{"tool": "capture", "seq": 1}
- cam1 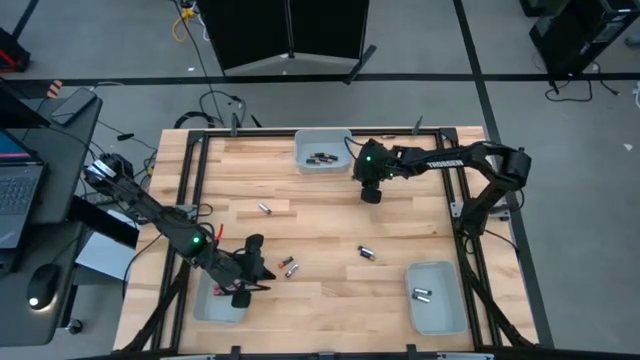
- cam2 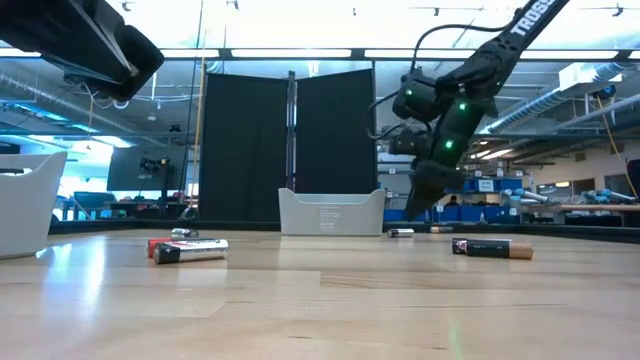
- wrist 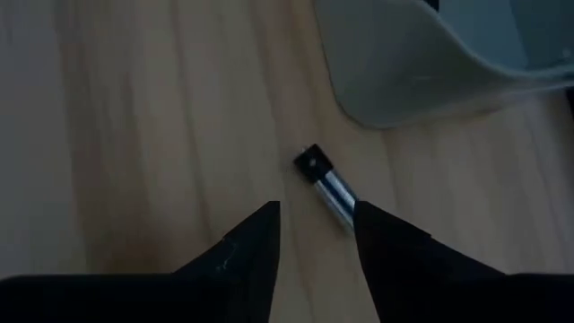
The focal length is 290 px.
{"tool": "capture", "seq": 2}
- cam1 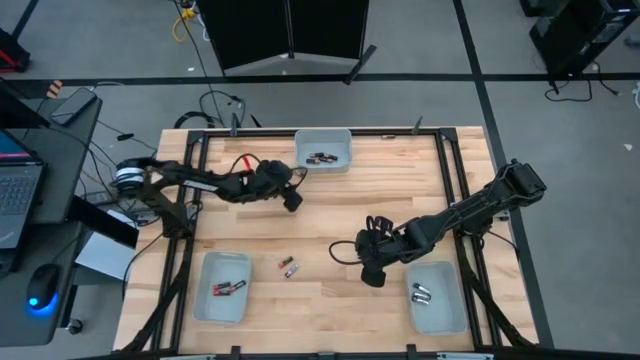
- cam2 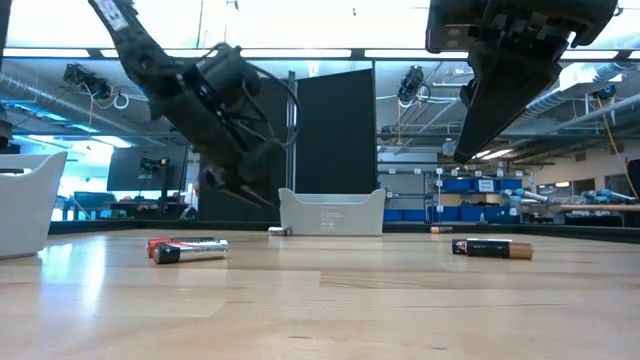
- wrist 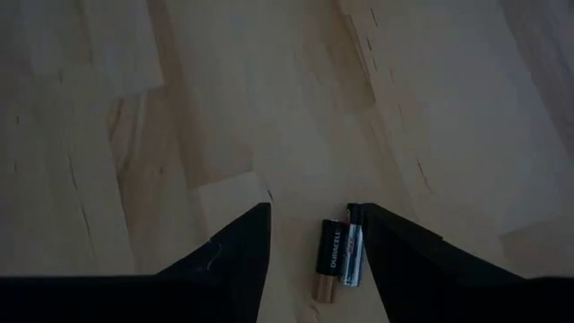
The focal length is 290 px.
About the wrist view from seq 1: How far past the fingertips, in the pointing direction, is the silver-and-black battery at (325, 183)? approximately 30 mm
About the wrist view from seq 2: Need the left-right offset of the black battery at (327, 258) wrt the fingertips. right by 13 mm
